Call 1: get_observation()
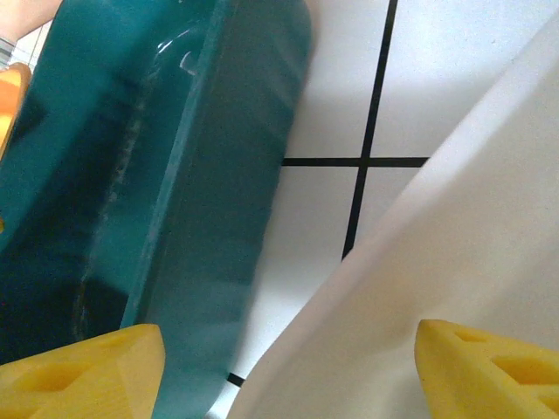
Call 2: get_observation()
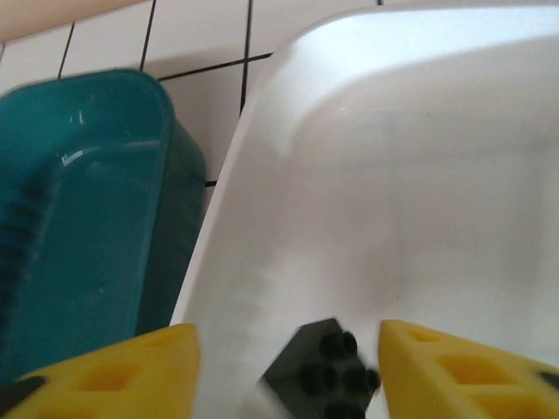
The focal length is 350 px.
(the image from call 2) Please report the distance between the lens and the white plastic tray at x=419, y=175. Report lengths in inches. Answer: 7.5
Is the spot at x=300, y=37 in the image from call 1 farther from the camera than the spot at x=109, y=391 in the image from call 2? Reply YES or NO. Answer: YES
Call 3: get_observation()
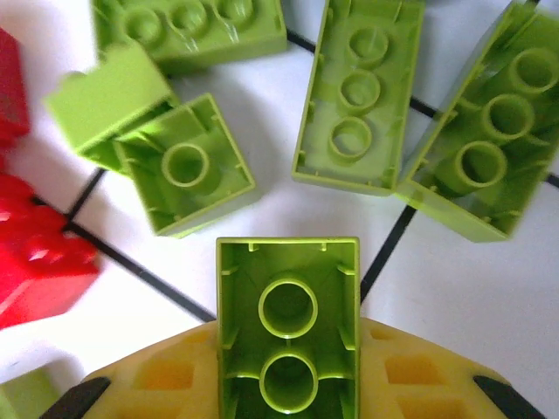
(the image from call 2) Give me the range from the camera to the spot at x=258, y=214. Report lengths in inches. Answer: 7.1
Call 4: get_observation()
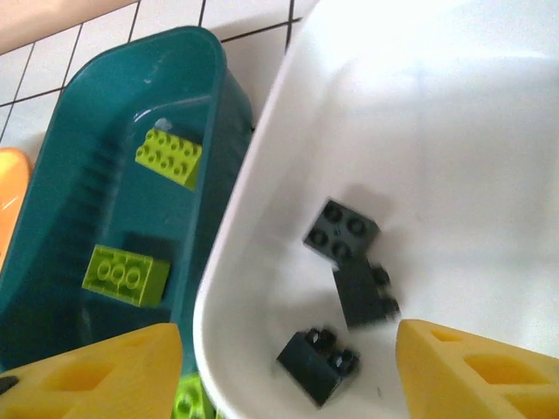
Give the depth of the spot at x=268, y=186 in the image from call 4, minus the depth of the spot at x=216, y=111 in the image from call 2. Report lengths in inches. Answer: -2.4
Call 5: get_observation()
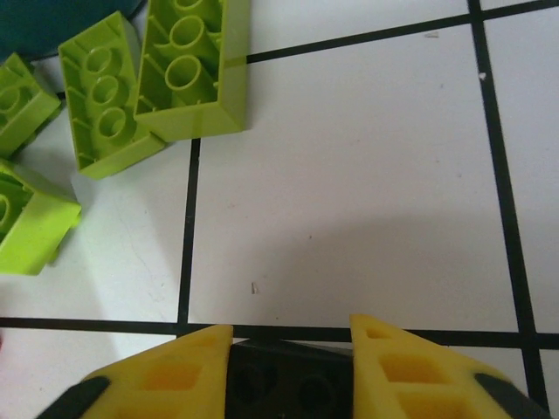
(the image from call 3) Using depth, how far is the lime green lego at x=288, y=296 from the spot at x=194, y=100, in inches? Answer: 2.5
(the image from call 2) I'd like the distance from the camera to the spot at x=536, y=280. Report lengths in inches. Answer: 6.2
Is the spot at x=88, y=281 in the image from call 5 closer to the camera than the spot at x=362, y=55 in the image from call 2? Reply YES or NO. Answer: YES
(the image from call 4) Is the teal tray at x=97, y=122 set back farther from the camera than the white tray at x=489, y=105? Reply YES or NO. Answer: YES
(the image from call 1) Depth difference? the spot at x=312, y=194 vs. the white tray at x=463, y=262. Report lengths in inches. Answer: 1.7
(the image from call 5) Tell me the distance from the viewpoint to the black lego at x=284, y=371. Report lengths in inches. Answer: 3.3
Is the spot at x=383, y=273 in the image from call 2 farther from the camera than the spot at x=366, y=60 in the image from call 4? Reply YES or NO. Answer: NO
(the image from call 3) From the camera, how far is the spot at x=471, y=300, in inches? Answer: 4.4
